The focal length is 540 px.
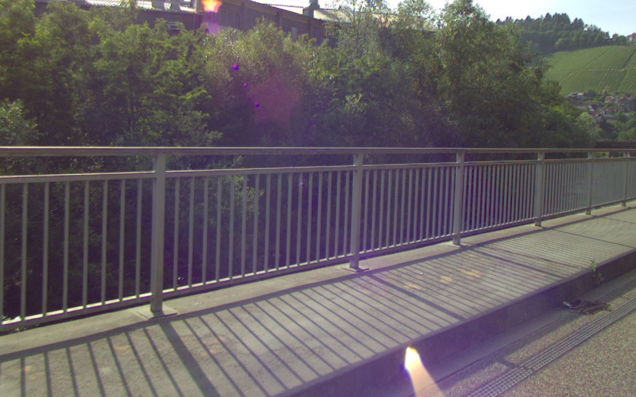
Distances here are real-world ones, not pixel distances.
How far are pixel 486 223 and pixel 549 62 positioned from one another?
47417 mm

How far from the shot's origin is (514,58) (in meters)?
49.2

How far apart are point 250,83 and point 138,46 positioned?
6.51m

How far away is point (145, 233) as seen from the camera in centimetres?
1859

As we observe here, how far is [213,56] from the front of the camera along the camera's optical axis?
26.5 metres

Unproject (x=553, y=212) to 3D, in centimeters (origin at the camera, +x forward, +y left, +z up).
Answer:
(916, -382, -19)

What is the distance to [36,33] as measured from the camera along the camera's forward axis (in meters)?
22.0

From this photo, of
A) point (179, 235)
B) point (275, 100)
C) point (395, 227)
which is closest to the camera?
point (179, 235)

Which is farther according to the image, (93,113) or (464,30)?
(464,30)

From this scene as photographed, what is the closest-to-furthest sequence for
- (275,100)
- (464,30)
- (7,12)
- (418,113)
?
(7,12), (275,100), (418,113), (464,30)

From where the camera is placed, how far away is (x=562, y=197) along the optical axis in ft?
30.6

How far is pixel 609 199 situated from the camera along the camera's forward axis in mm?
11199

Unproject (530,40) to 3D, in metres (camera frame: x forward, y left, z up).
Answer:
(47.59, -18.52, 13.34)

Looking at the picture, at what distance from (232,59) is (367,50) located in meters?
16.5

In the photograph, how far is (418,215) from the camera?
6360mm

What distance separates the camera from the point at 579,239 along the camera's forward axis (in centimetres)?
775

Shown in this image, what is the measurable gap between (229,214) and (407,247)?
8977 millimetres

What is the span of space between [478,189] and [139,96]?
2244cm

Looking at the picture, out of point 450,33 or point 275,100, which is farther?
point 450,33

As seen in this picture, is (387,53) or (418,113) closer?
(418,113)

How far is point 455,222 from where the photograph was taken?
275 inches

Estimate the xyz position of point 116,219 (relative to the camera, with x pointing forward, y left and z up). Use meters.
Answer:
(19.12, 7.29, -0.72)

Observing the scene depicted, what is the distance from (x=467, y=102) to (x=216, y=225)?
29815mm
